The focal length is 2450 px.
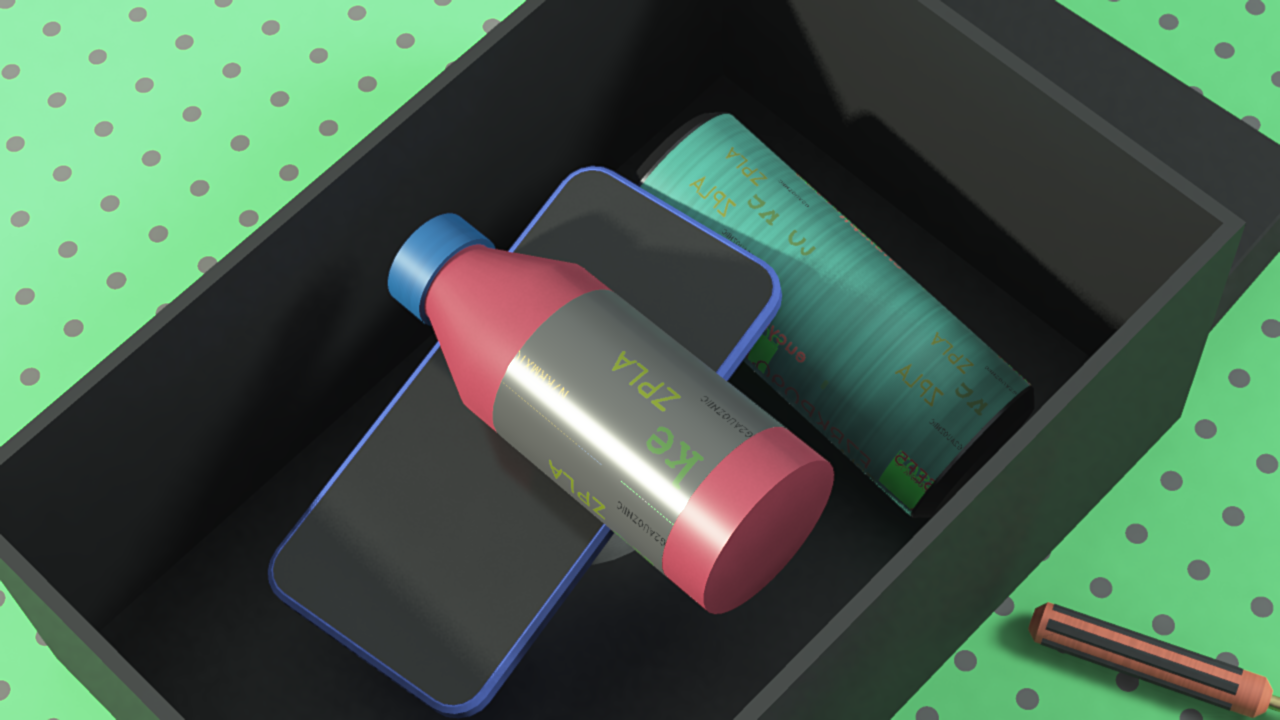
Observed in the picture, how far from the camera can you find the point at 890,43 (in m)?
0.741

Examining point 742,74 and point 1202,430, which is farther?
point 742,74

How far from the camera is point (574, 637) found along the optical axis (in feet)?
2.459

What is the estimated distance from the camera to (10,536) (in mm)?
682

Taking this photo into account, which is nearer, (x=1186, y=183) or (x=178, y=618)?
(x=1186, y=183)

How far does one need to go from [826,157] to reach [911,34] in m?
0.103

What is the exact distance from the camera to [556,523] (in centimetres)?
69.2

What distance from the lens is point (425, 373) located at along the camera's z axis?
28.18 inches

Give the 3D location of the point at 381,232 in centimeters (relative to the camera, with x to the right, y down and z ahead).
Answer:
(-7.7, -3.8, 73.2)

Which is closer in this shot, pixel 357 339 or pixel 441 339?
pixel 441 339

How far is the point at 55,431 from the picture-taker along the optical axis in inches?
26.19

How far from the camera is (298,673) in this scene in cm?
74.8

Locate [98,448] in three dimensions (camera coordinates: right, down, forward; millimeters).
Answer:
(-152, 25, 688)

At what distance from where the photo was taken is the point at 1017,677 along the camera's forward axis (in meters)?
0.740

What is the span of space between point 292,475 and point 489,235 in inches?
3.90

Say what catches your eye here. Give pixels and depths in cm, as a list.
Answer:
- bottle (616, 412): 64.5 cm
- phone (468, 510): 69.7 cm

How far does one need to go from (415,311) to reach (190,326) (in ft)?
0.206

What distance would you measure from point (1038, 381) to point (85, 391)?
0.991 feet
